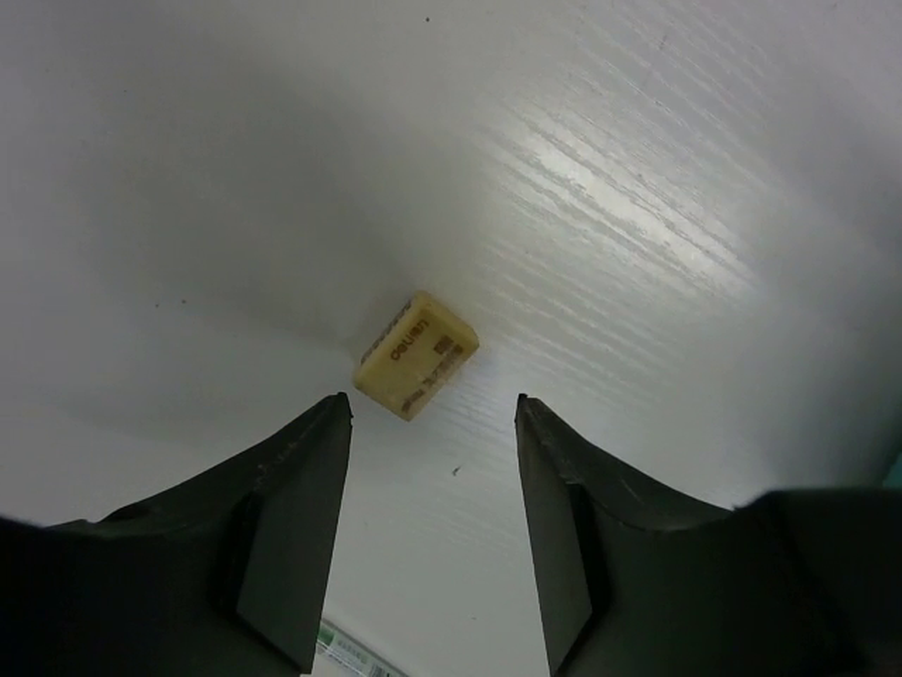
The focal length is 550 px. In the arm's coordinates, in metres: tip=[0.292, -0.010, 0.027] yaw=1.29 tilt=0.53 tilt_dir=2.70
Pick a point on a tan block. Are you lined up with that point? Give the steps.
Tan block: at (427, 342)
Going straight down, the gripper lands at: (429, 389)
Gap right in the image: about 0.000 m
Gap up in the image: about 0.015 m
Image right, in the arm's axes = (cos(yaw), sin(yaw)) = (cos(1.29), sin(1.29)) = (0.277, 0.961)
Image up, in the arm's axes = (-sin(yaw), cos(yaw)) = (-0.961, 0.277)
Move = gap right * image right + gap up * image up = 0.000 * (0.277, 0.961) + 0.015 * (-0.961, 0.277) = (-0.014, 0.004) m
New position = tip + move = (0.292, -0.010) + (-0.014, 0.004) = (0.278, -0.006) m
Length of the move = sqrt((-0.014)^2 + 0.004^2) = 0.015 m
Lined up (within 0.02 m)? 0.015 < 0.02, so yes
